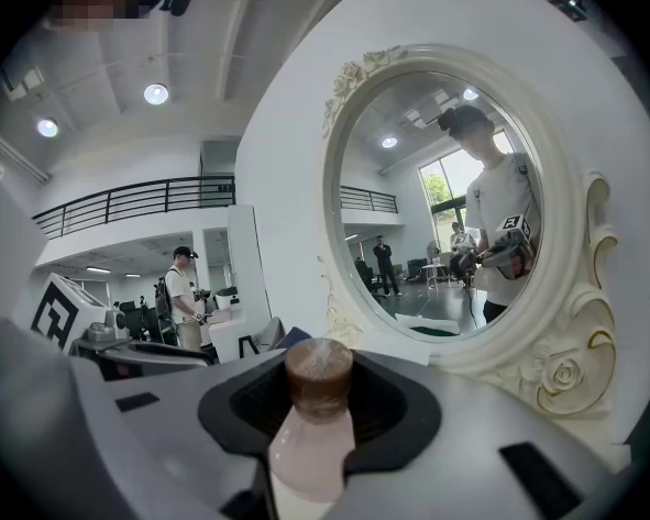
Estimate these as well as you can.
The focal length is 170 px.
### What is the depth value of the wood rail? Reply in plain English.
I'd need a view that shows the wood rail, and this one doesn't.

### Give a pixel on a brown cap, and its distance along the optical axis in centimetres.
(318, 380), 7.1 cm

